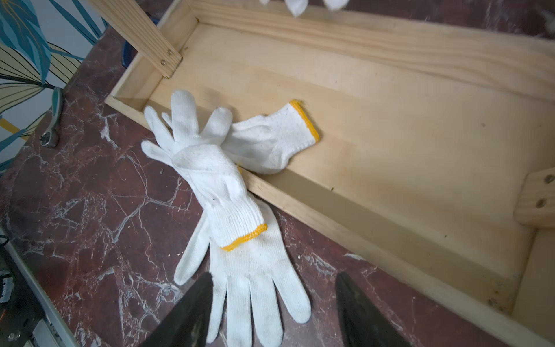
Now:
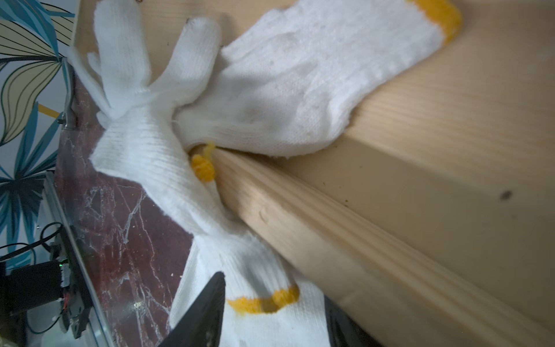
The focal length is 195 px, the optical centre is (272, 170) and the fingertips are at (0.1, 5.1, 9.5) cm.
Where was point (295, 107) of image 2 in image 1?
[268, 154]
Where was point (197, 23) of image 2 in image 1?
[221, 110]
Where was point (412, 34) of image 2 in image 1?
[307, 137]
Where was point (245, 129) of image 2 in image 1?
[247, 160]
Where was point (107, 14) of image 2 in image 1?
[180, 98]
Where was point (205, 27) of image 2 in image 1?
[225, 113]
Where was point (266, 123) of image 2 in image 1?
[256, 159]
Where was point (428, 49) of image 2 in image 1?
[311, 143]
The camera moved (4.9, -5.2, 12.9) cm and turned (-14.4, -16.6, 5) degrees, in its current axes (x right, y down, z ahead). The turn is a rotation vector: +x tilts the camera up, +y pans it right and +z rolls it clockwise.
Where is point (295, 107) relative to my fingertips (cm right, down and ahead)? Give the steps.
Same point in image 1: (268, 154)
Lens distortion: small
With the camera's turn undone = (268, 154) rotated by (14.4, 16.6, -5) degrees = (324, 98)
Shift in x = 324 − 295 = 29 px
Pixels from centre = 324 − 272 = 52 px
Depth = (focal length × move right − pixels from centre × move ahead) ÷ shift = (195 × 4.9 − 52 × 12.9) ÷ 29 = (955.5 − 670.8) ÷ 29 = 284.7 ÷ 29 = 9.8 cm
Right of the camera ≈ 1.2 cm
Down from the camera ≈ -3.0 cm
From the fingertips = (right, down, depth) − fingertips = (1.2, -3.0, 9.8) − (0.1, 5.1, 9.5) = (1.1, -8.1, 0.3) cm
Would the fingertips close on that exact spot? no
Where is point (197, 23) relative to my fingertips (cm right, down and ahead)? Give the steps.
Same point in image 1: (221, 110)
Lens distortion: small
With the camera's turn undone = (221, 110) rotated by (14.4, 16.6, -5) degrees = (269, 57)
Shift in x = 269 − 197 = 72 px
Pixels from centre = 269 − 272 = -3 px
Depth = (focal length × move right − pixels from centre × move ahead) ÷ shift = (195 × 4.9 − (-3) × 12.9) ÷ 72 = (955.5 − (-38.7)) ÷ 72 = 994.2 ÷ 72 = 13.8 cm
Right of the camera ≈ -5.3 cm
Down from the camera ≈ -9.7 cm
From the fingertips = (right, down, depth) − fingertips = (-5.3, -9.7, 13.8) − (0.1, 5.1, 9.5) = (-5.4, -14.8, 4.3) cm
Would the fingertips close on that exact spot? no
